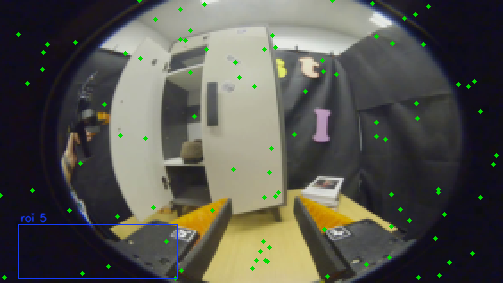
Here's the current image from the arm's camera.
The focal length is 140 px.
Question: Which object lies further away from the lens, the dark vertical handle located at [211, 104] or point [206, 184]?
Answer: point [206, 184]

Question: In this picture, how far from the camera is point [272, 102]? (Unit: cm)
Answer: 45.3cm

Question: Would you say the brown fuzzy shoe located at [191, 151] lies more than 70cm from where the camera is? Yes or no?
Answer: no

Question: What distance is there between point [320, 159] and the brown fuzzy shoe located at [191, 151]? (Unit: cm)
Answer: 91.4cm

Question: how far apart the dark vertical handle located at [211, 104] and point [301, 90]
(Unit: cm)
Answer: 82.9cm

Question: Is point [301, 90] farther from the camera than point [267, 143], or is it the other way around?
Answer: point [301, 90]

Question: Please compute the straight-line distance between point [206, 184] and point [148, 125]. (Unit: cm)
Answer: 46.4cm

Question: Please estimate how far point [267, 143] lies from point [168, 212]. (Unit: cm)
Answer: 63.7cm

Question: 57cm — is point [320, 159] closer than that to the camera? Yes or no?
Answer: no

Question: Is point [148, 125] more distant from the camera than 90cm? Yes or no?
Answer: no

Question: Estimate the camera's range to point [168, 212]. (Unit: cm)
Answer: 50.5cm

